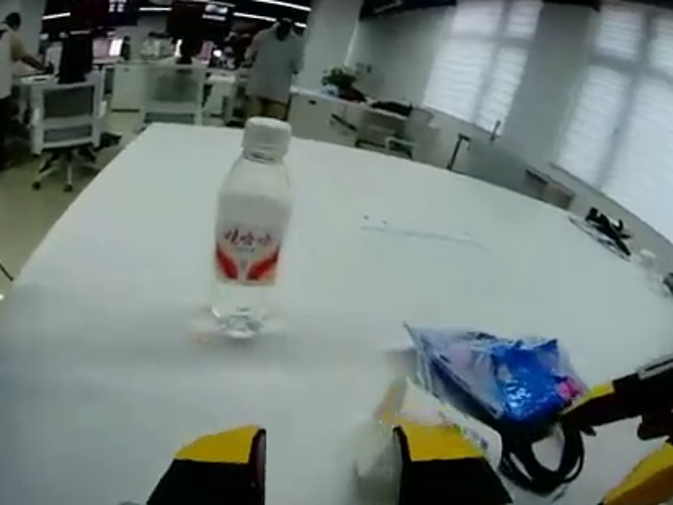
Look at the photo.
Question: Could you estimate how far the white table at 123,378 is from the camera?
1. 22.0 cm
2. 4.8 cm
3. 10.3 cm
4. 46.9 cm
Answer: 1

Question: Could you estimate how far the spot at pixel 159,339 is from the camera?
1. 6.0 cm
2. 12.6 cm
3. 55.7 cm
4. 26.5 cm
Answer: 4

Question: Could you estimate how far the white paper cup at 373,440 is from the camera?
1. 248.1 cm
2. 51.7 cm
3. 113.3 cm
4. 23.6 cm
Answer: 4

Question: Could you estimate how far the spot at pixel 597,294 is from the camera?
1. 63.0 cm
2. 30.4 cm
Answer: 1

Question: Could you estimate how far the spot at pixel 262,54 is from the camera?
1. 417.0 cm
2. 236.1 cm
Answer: 2

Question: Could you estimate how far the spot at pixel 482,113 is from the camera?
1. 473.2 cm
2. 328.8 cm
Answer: 2

